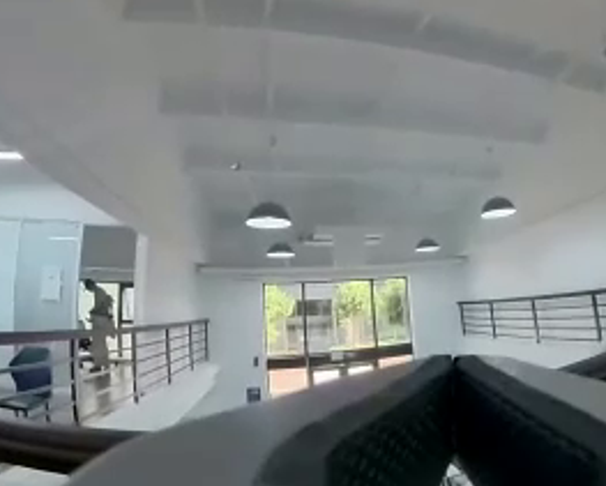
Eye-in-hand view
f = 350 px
Measured from the camera, pixel [443, 67] is 11.0ft away.
A string stretched from pixel [468, 31] to pixel [339, 95] would measure 5.9ft.
Of pixel [314, 111] and pixel [450, 17], the lower depth value goes to pixel [450, 17].
